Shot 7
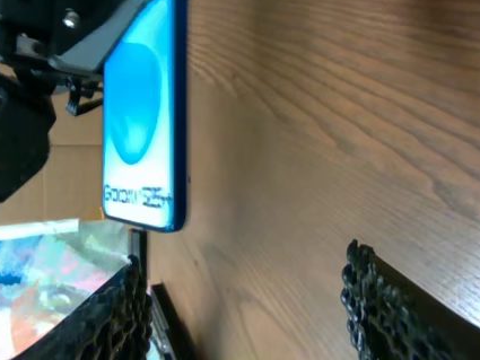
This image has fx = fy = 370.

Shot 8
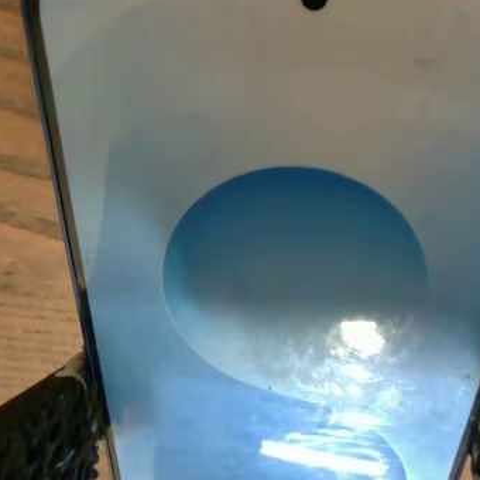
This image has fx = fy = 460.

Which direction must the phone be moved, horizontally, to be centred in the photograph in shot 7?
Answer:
right
